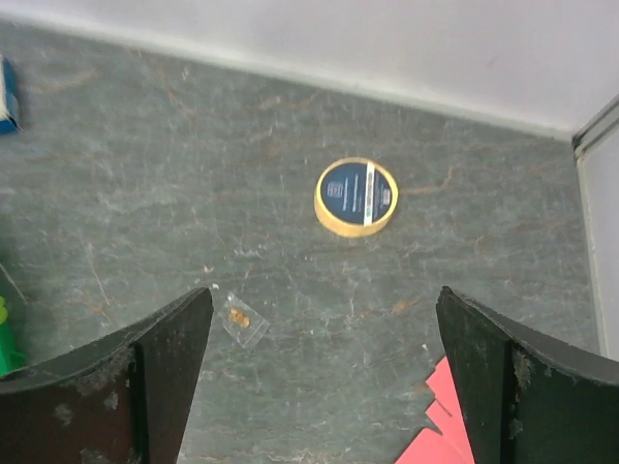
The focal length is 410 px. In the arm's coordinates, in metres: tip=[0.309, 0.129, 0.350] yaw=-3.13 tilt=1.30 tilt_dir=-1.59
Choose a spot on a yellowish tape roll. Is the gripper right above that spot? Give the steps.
Yellowish tape roll: at (357, 193)
Going straight down, the gripper lands at: (291, 386)
Gap right in the picture ≈ 0.078 m
Gap up in the picture ≈ 0.233 m
Picture right, in the arm's axes = (cos(yaw), sin(yaw)) = (cos(-3.13), sin(-3.13)) = (-1.000, -0.012)
Picture up, in the arm's axes = (-sin(yaw), cos(yaw)) = (0.012, -1.000)
Move = gap right · picture right + gap up · picture up = 0.078 · (-1.000, -0.012) + 0.233 · (0.012, -1.000) = (-0.075, -0.234) m
Goal = tip + move = (0.309, 0.129) + (-0.075, -0.234) = (0.234, -0.105) m
Distance to move = √((-0.075)² + (-0.234)²) = 0.246 m
Lined up (within 0.02 m)? 0.246 ≥ 0.02, so no
